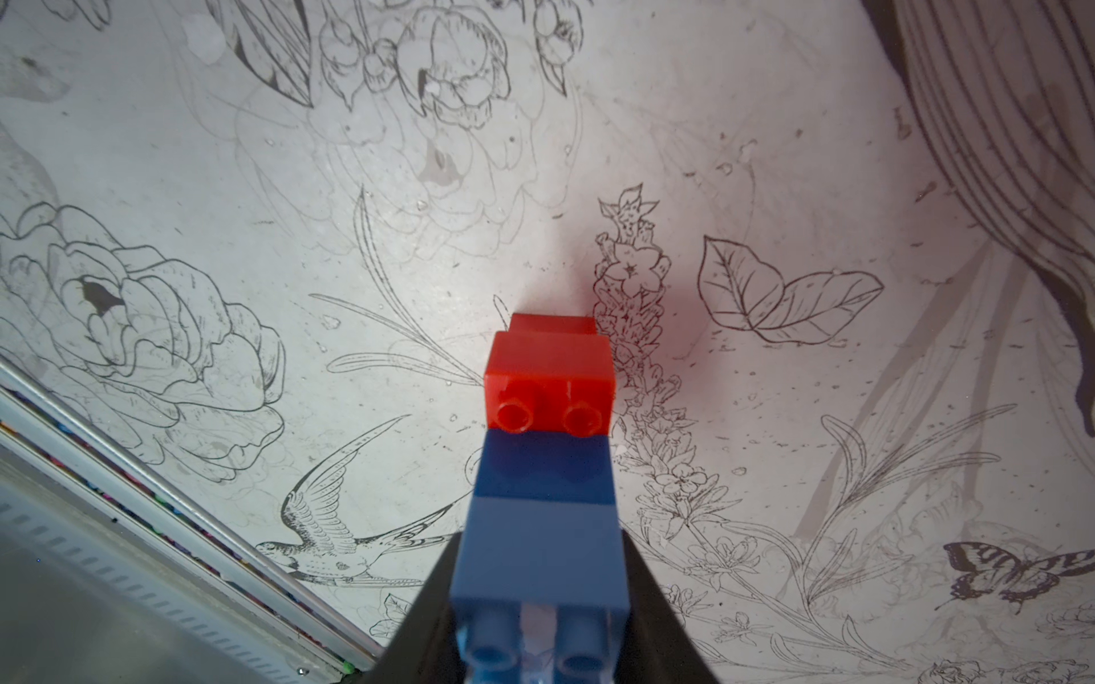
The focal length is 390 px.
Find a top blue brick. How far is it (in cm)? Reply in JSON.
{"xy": [545, 466], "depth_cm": 9.0}
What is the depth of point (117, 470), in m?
0.213
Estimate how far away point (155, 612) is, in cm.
28.7
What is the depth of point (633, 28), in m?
0.103
